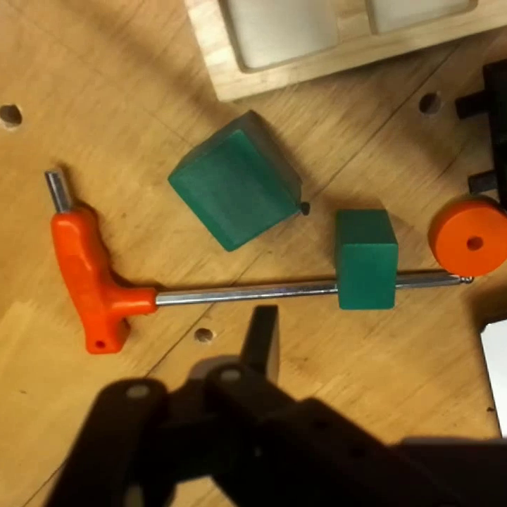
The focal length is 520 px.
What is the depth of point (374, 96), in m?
0.211
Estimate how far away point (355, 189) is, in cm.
23.0
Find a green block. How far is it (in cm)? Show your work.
Location: (233, 178)
Edges: (194, 213), (283, 155)
Apparent size = sqrt((283 - 194)**2 + (213 - 155)**2) = 106 px
Physical size ~ 4.3 cm
Depth = focal length * physical size / apparent size = 520 * 4.3 / 106 = 21.1 cm
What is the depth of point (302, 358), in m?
0.278
